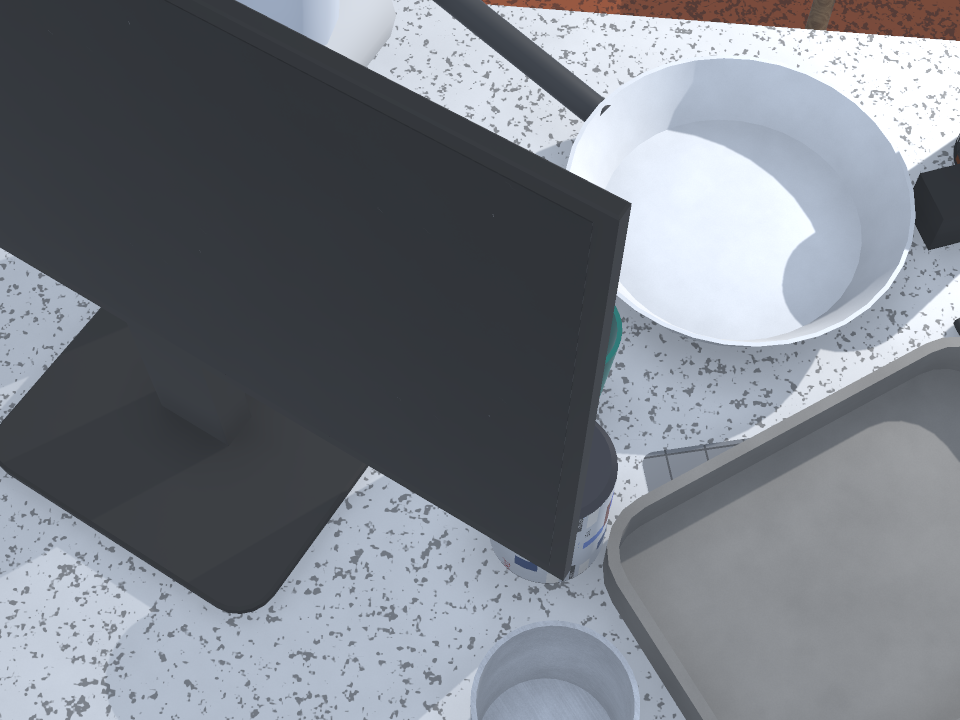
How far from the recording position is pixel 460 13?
1.07m

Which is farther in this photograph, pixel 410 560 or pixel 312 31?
pixel 410 560

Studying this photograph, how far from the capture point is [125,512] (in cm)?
94.2

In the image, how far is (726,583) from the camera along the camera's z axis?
0.93 metres

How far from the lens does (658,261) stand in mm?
1038

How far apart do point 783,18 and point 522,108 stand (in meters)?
1.25

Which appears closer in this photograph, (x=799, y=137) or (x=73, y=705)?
(x=73, y=705)

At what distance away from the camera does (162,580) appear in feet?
3.06

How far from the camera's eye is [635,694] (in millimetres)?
790

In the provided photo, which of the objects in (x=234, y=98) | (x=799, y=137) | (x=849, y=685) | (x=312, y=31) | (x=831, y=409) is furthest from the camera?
(x=799, y=137)

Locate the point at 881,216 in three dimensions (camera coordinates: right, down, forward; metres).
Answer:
(0.281, -0.100, 1.035)

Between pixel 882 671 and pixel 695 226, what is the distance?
334 millimetres

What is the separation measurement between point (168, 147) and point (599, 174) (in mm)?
490

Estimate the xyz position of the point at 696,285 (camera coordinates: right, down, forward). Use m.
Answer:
(0.150, -0.052, 1.029)

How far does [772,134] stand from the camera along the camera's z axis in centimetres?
108.9

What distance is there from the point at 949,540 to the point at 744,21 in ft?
4.70

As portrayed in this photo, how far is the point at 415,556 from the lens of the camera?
939mm

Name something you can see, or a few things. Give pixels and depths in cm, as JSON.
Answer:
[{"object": "pan", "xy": [733, 189], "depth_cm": 106.6}]
